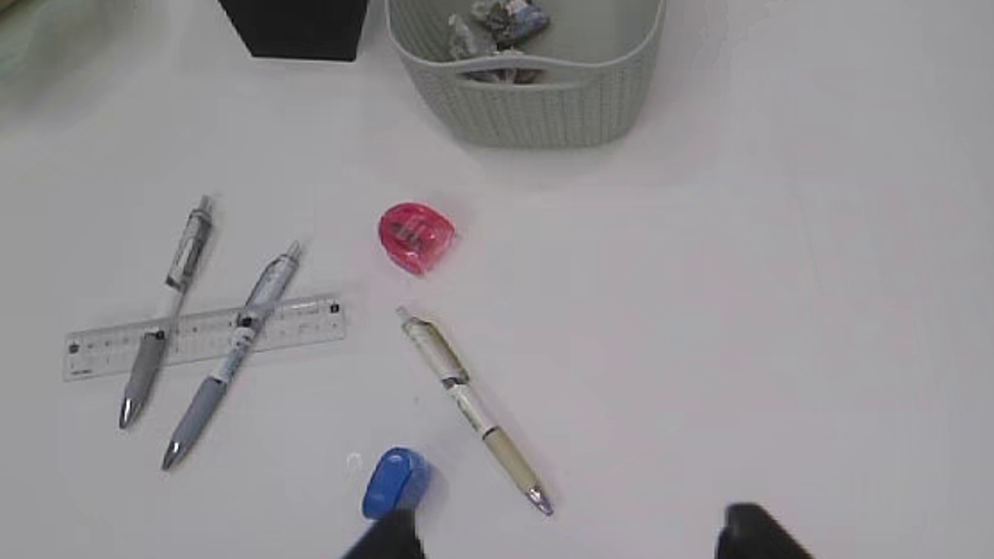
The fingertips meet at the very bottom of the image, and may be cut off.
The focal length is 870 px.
Query: Does the blue sharpener lie on the left-hand or right-hand side of the gripper? Answer in a sentence.
Result: The blue sharpener lies to the gripper's left.
Query: how far do I still have to push forward to be even with the blue sharpener
I need it in centimeters. Answer in a sentence.
Result: In the pointing direction, the distance still to close between the jaws and the blue sharpener is 27.1 cm.
